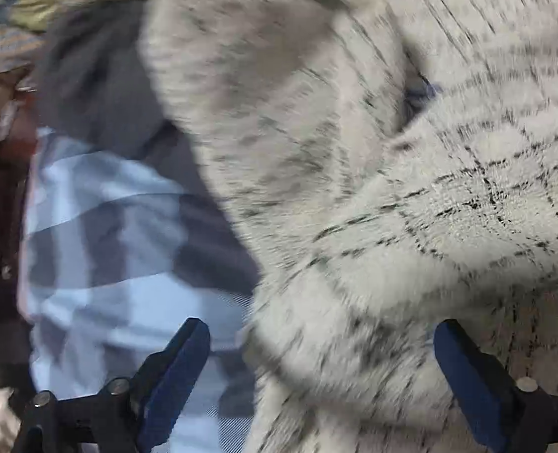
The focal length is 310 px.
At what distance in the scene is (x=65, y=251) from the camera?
27.9cm

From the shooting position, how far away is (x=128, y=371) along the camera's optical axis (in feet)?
0.707

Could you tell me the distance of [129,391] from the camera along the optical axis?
0.071 meters

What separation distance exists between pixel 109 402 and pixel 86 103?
26.9cm

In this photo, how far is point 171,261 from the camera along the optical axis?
197mm

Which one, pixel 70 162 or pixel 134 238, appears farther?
pixel 70 162

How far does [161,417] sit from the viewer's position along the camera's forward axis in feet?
0.240

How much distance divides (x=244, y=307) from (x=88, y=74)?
24.6 centimetres

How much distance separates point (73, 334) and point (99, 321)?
5.7 cm

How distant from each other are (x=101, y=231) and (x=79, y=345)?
122 millimetres

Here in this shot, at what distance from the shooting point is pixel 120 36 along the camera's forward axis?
0.203 metres

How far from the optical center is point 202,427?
0.189 m

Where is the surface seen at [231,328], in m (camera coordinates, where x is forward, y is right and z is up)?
(0.183, -0.031, -0.063)

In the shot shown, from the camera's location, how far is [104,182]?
252 mm

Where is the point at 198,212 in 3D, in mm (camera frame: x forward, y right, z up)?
(193, -52, 9)

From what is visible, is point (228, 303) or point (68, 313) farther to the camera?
point (68, 313)

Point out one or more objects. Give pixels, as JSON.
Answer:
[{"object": "folded-in sleeve", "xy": [396, 259]}]

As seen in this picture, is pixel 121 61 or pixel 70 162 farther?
pixel 70 162
